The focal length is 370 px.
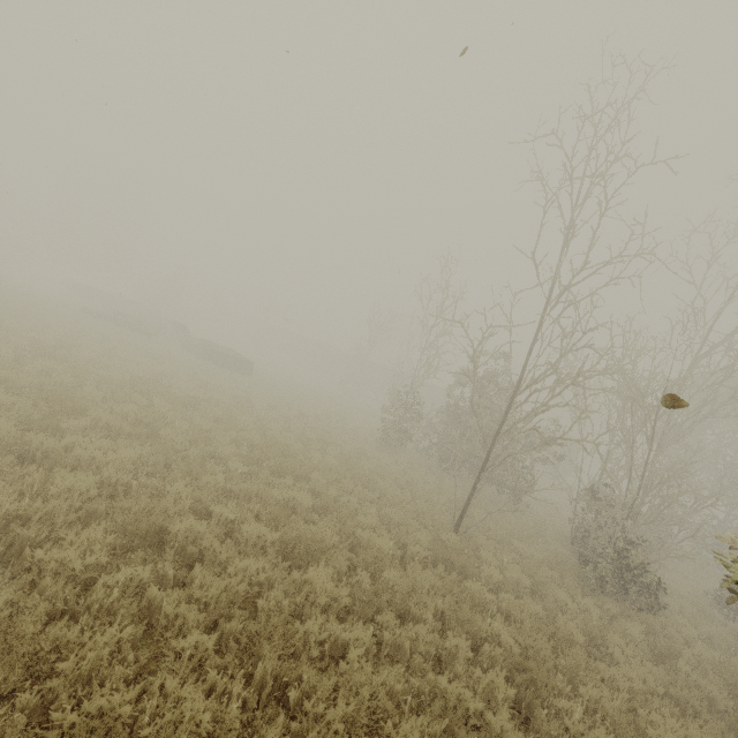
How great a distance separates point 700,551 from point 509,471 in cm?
1475

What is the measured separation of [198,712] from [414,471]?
1395 cm

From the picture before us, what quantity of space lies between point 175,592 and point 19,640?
5.74 ft

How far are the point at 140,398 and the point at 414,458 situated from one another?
12770mm

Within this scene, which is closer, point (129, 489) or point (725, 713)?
point (129, 489)

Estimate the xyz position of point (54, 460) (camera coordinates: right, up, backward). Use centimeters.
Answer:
(-555, -162, -652)

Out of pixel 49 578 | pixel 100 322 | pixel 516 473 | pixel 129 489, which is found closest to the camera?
pixel 49 578

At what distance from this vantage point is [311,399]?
28.2m

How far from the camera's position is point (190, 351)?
91.8 feet

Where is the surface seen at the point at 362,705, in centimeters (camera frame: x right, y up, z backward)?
(-7, -376, -412)

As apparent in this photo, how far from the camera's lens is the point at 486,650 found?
238 inches

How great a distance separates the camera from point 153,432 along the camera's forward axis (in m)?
9.86

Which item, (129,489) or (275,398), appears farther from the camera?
(275,398)

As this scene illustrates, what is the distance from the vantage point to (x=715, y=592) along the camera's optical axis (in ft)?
47.2

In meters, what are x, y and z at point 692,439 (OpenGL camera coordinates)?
(22.34, -4.90, -25.48)

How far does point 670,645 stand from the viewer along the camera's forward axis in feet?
27.7

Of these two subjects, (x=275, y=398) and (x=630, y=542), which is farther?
(x=275, y=398)

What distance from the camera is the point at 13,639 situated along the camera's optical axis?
3.41 metres

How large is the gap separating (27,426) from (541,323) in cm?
1218

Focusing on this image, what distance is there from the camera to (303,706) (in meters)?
3.84

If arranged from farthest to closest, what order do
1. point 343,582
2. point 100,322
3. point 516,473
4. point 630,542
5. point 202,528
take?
point 100,322 > point 516,473 > point 630,542 > point 343,582 > point 202,528

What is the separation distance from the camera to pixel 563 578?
440 inches
